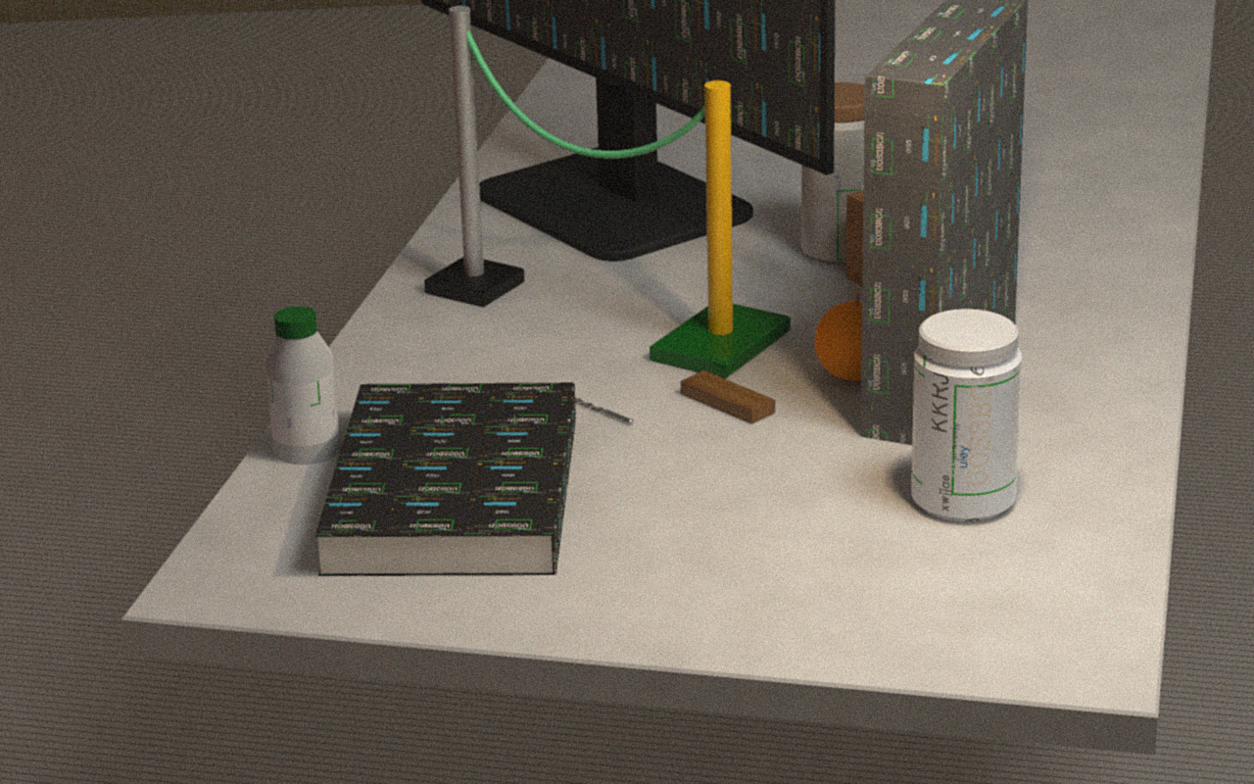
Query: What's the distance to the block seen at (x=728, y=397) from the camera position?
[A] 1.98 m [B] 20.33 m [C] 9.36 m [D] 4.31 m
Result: [A]
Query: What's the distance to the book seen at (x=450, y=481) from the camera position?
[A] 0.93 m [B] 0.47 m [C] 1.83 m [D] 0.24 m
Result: [C]
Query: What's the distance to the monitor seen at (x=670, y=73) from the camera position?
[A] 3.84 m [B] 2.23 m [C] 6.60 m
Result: [B]
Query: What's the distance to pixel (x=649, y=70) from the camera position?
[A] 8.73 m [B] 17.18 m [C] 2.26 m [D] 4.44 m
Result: [C]
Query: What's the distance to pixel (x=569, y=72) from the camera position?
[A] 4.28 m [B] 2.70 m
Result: [B]
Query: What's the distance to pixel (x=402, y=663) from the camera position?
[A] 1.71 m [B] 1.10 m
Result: [A]
